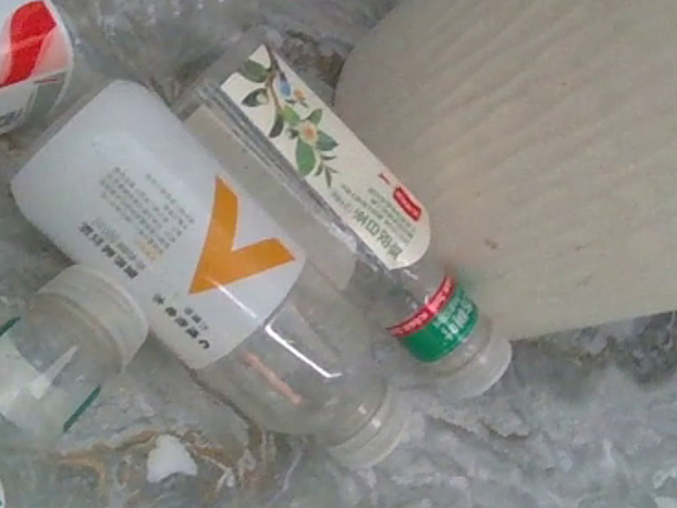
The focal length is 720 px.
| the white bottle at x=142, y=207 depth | 250 millimeters. |
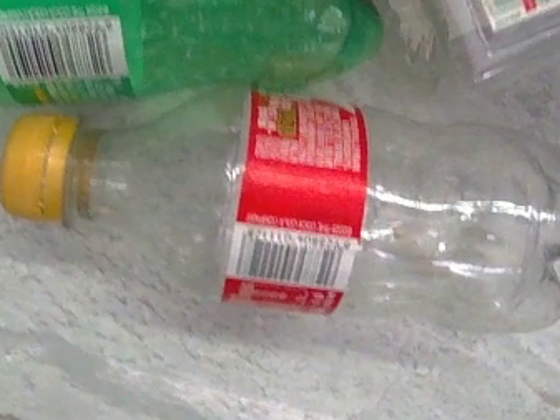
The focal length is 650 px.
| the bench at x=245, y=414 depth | 232 millimeters. |
